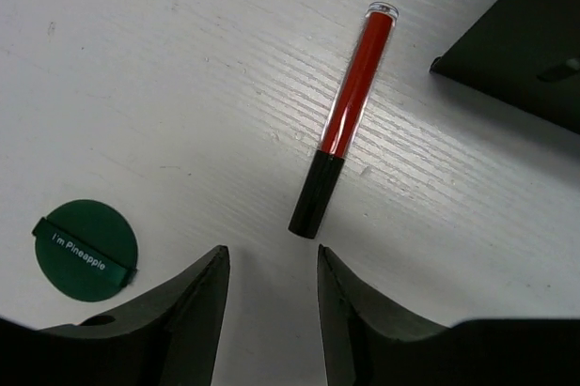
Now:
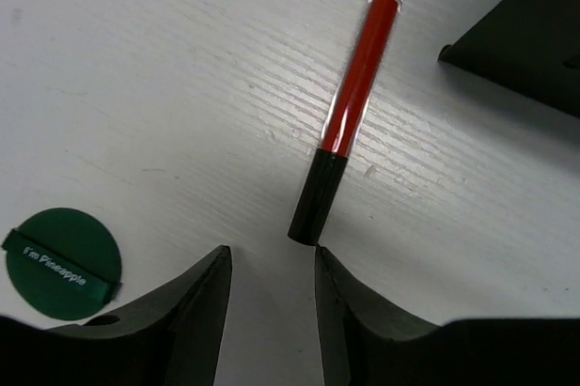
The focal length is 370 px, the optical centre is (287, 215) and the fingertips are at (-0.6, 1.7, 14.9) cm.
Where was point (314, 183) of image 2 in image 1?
[312, 182]
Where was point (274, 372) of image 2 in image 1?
[277, 357]
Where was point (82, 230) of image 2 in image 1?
[103, 220]
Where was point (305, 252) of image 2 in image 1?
[305, 245]
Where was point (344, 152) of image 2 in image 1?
[341, 154]
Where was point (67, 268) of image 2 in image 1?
[89, 253]
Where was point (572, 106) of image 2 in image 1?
[553, 115]
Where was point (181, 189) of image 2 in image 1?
[193, 185]
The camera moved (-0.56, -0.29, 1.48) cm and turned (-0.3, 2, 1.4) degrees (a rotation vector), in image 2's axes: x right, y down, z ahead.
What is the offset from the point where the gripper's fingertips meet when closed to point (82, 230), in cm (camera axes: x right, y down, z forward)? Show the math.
Same point in image 1: (103, 220)
Lens distortion: small
Without the rotation = (103, 220) rotated by (0.3, -2, -1.4) degrees = (87, 223)
Parallax in y = 223 - 230 = -7 px, too small to triangulate
Estimated depth ≈ 16.5 cm
Right of the camera ≈ -9.3 cm
Down from the camera ≈ 0.7 cm
From the fingertips = (right, down, depth) - fingertips = (-9.3, 0.7, 16.5) - (-0.6, 1.7, 14.9) = (-8.7, -1.0, 1.6) cm
Between the fingers? no
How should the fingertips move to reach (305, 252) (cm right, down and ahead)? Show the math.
Same point in image 1: (305, 245)
Lens distortion: small, but the point shifts too little to triangulate reliably
Estimated depth ≈ 16.4 cm
Right of the camera = (x - centre x) * depth / focal length = (305 - 287) * 16.4 / 370 = 0.8 cm
Down from the camera = (y - centre y) * depth / focal length = (252 - 215) * 16.4 / 370 = 1.6 cm
From the fingertips = (right, down, depth) - fingertips = (0.8, 1.6, 16.4) - (-0.6, 1.7, 14.9) = (1.4, -0.1, 1.5) cm
Between the fingers? maybe
